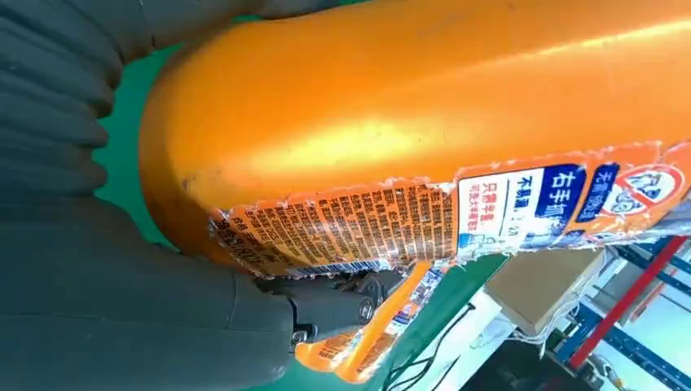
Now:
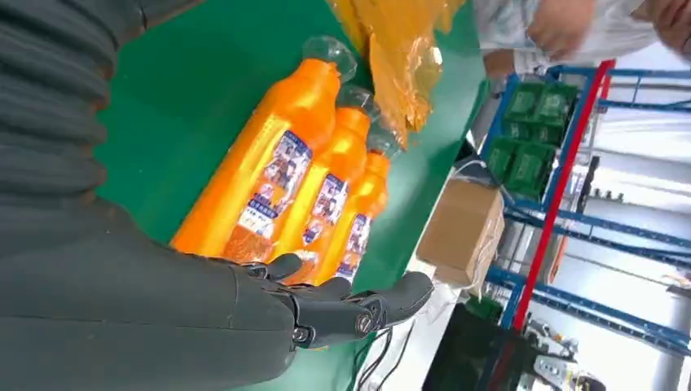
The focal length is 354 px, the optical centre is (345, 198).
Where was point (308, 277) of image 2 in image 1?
hidden
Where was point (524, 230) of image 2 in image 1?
[617, 257]
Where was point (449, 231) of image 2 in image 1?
[529, 276]
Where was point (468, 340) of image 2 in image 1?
[514, 359]
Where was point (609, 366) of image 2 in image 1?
out of view
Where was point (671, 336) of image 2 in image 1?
out of view
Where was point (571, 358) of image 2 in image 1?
out of view
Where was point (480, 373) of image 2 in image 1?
out of view
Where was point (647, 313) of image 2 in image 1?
out of view
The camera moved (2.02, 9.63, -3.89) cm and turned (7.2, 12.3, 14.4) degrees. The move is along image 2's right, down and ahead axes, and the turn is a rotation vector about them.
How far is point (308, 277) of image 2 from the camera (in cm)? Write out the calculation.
In image 1: hidden, so can't triangulate
Depth by eye ≈ 39.0 cm
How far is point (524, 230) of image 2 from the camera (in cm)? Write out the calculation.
In image 1: (617, 257)
Lens distortion: small
Corrected for the turn = (617, 257) rotated by (-7.2, -12.3, -14.4) degrees = (526, 239)
Shift in y = 239 - 230 = 9 px, too small to triangulate
Depth by eye ≈ 409.7 cm
